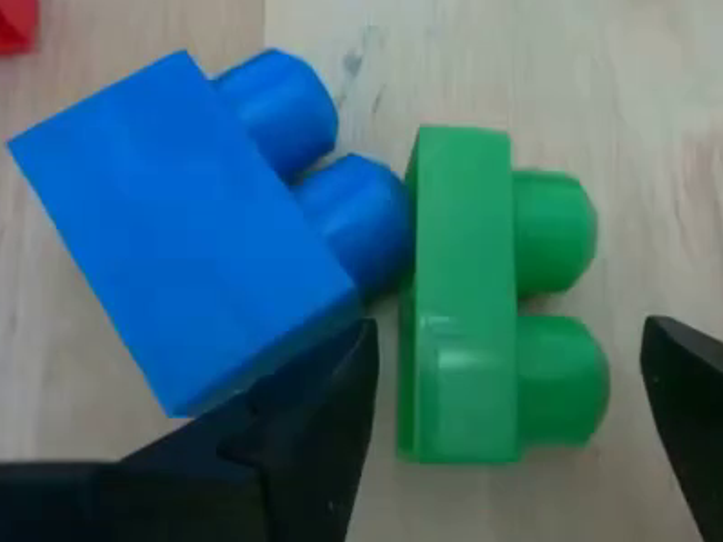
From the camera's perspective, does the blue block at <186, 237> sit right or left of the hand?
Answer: Left.
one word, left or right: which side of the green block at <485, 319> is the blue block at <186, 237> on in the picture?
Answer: Left.
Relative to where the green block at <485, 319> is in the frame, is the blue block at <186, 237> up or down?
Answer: Up.
